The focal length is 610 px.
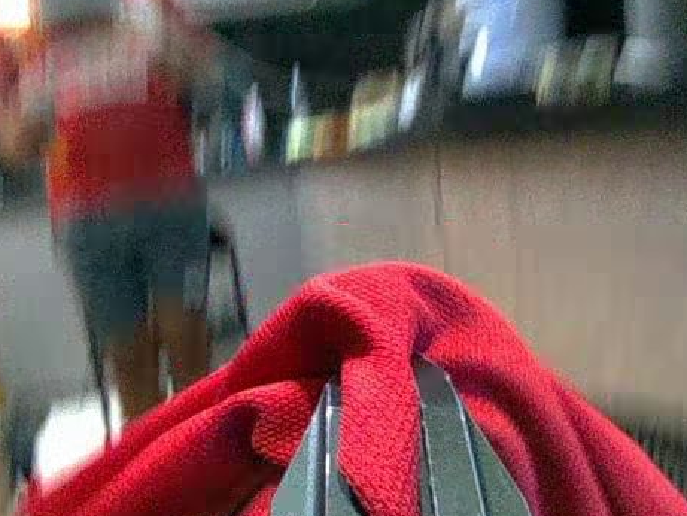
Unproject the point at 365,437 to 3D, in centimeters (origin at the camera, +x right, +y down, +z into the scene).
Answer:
(0.3, 2.3, 7.6)

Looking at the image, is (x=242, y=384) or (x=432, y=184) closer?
(x=242, y=384)

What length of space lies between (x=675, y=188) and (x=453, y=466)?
23.35 inches

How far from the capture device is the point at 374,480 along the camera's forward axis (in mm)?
71

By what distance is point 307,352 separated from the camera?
0.10 m

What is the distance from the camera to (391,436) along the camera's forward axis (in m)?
0.08

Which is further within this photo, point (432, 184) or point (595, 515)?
point (432, 184)

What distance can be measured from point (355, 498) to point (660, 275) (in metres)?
0.62

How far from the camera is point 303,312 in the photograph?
100mm

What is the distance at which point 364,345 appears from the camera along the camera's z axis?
9.5 cm

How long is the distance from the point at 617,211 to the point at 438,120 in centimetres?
40.1

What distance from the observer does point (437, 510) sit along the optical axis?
0.07m

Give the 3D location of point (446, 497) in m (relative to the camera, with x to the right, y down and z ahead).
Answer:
(0.012, 0.028, 0.070)

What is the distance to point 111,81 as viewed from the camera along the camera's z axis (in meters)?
1.19

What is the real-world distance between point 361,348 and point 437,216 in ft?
3.31

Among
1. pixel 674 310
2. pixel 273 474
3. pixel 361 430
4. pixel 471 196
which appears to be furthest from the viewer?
pixel 471 196

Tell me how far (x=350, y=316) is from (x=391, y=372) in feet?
0.04

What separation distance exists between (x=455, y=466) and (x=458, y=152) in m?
0.93

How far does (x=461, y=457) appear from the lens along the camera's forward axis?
76mm

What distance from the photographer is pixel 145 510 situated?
4.26 inches

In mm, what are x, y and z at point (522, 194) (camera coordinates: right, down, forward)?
(238, -84, 835)

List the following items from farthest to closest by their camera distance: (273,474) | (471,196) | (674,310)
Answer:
(471,196) → (674,310) → (273,474)

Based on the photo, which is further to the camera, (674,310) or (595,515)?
(674,310)
